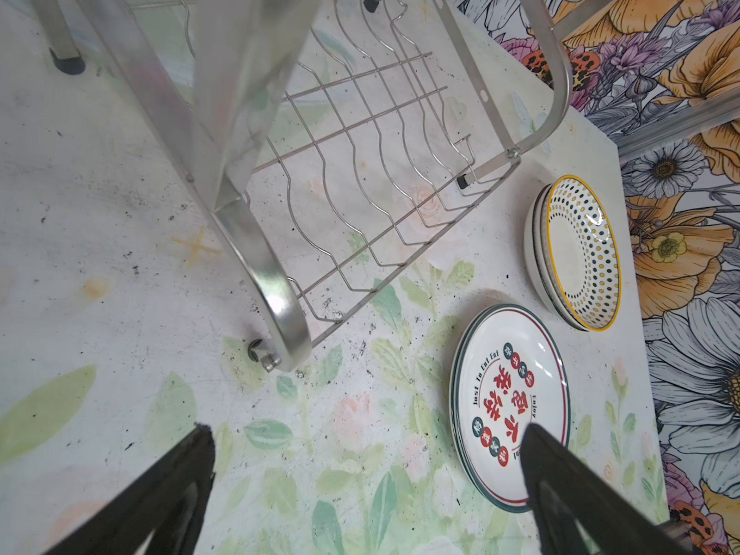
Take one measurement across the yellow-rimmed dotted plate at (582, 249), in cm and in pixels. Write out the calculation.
Actual size ~ 20.5 cm
Edges: (567, 176), (598, 330)
Apparent size = sqrt((598 - 567)**2 + (330 - 176)**2) = 157 px
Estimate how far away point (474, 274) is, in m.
0.384
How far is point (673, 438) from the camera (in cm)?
60.8
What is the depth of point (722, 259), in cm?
59.9
